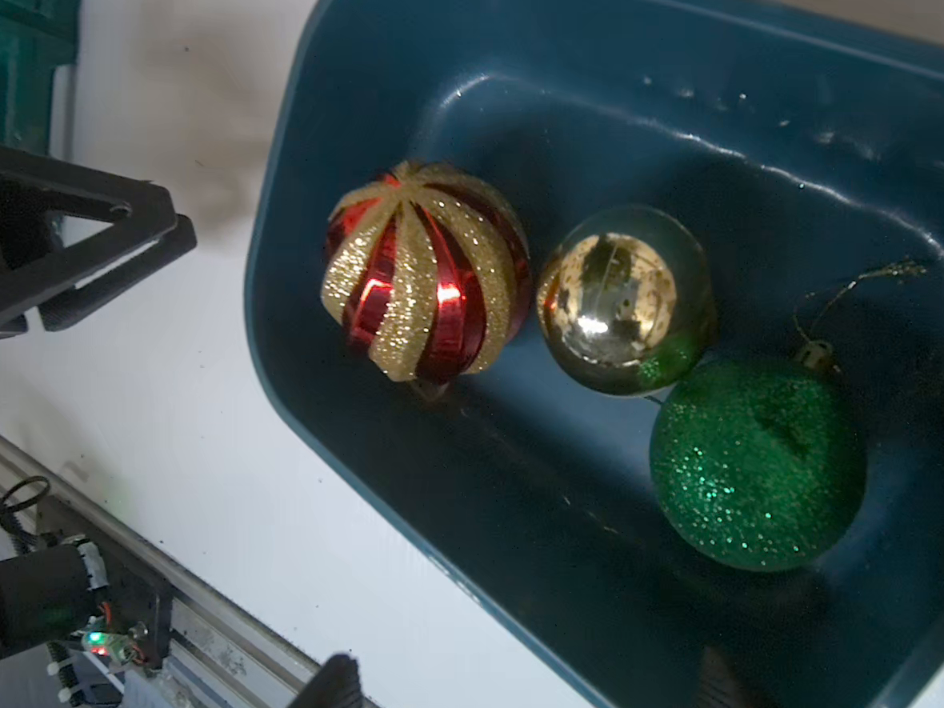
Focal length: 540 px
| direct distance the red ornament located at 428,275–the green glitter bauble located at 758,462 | 108 mm |
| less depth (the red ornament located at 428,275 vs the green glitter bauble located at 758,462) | the green glitter bauble |
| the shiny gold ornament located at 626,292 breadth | 51 mm |
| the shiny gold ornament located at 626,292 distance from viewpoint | 149 mm |
